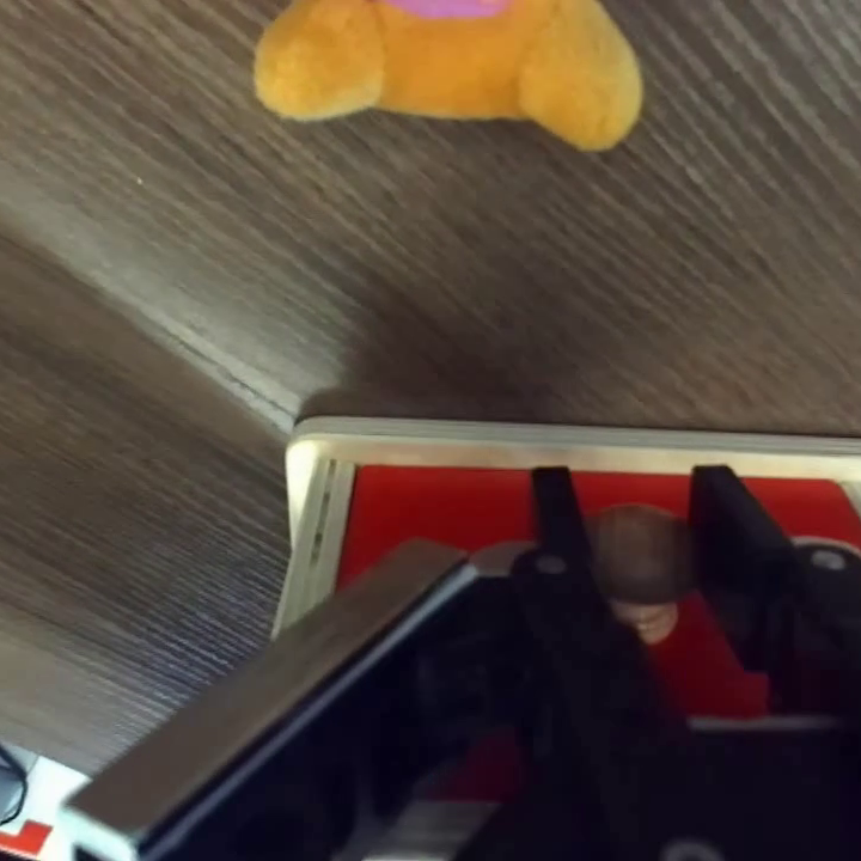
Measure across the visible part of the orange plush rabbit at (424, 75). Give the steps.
Physical size ≈ 6.0 cm
Edge pixels: (256, 75), (639, 75)
Apparent size = 639 - 256 = 383 px
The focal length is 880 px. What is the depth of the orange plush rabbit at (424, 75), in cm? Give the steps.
Depth = focal length × physical size / apparent size = 880 × 6.0 / 383 = 13.8 cm
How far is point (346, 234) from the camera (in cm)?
19.0
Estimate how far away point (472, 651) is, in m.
0.115
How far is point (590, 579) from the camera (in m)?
0.122
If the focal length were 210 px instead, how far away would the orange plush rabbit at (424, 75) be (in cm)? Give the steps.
Depth = focal length × physical size / apparent size = 210 × 6.0 / 383 = 3.3 cm
